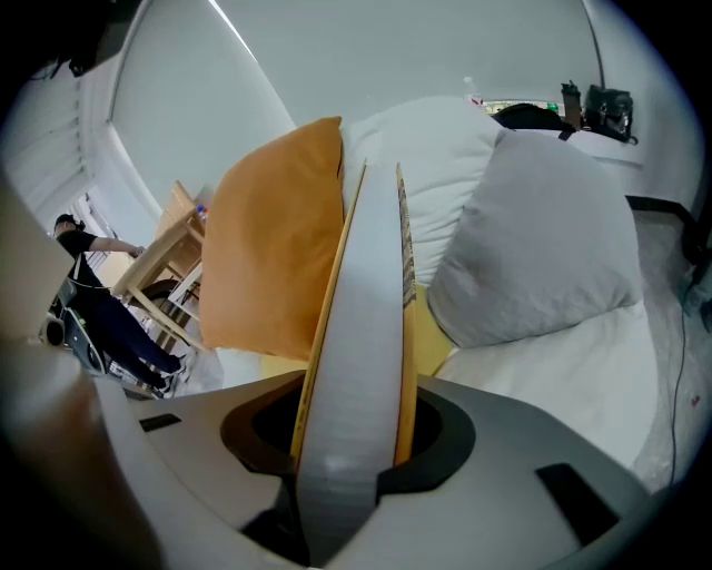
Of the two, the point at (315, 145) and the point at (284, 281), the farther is the point at (315, 145).
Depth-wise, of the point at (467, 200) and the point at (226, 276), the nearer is the point at (467, 200).
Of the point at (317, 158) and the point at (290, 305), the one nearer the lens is the point at (290, 305).
